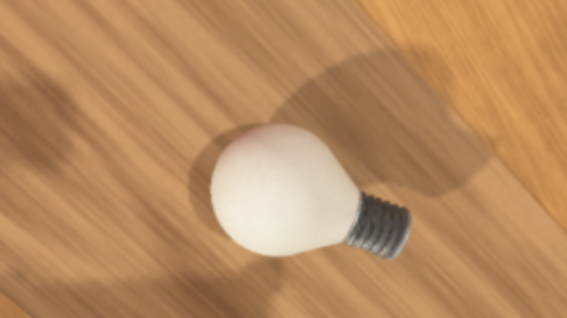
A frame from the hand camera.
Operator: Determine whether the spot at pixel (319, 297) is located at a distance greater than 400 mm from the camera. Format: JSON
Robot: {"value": false}
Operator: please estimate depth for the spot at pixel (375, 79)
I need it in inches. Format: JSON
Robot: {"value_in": 10.4}
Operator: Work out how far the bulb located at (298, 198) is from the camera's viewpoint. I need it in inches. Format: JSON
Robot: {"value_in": 8.7}
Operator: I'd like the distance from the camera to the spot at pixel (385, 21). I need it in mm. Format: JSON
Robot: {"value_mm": 258}
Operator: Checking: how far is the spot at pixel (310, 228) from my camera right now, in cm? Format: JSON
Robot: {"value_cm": 22.7}
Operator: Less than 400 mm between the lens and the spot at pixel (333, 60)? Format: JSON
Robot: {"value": true}
